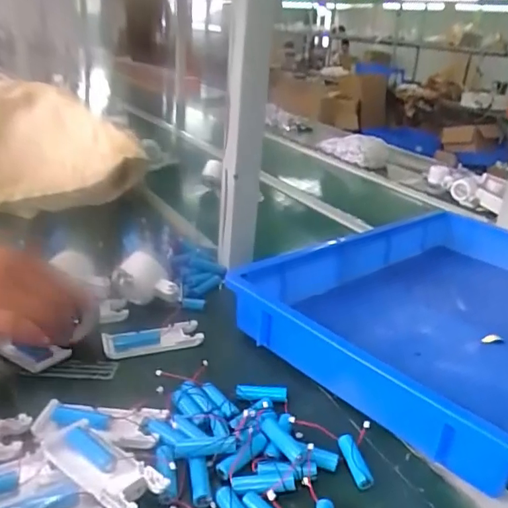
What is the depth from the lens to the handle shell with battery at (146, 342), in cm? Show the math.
Opposite edges: (102, 349), (204, 334)
Physical size parallel to the image plane ≈ 11.6 cm
Size in the image = √((204 - 102)² + (349 - 334)²) = 103 px
Focal length ≈ 490 px
Distance = focal length × physical size / size in the image = 490 × 11.6 / 103 = 55.2 cm
